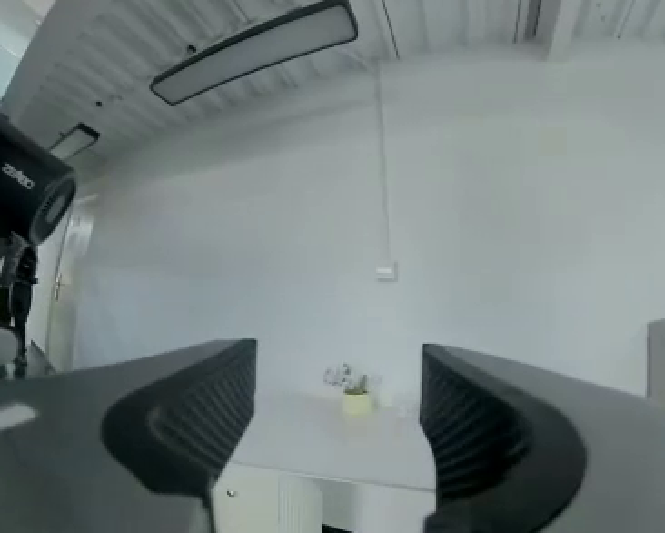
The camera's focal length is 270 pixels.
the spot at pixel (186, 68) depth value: 39.6 inches
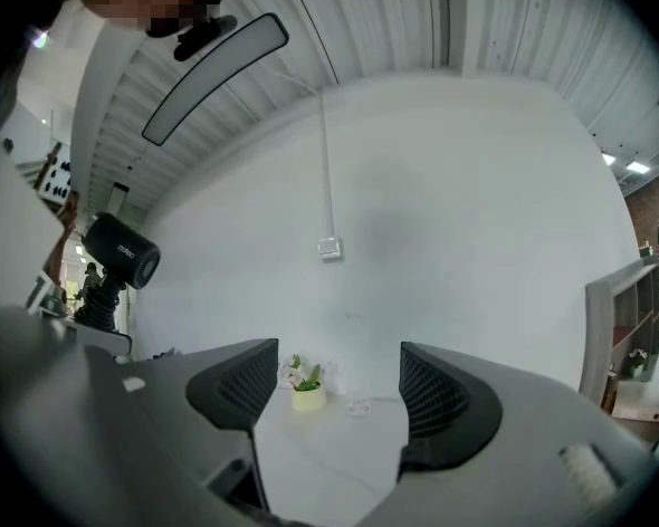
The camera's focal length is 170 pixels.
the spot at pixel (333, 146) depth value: 30.0 inches
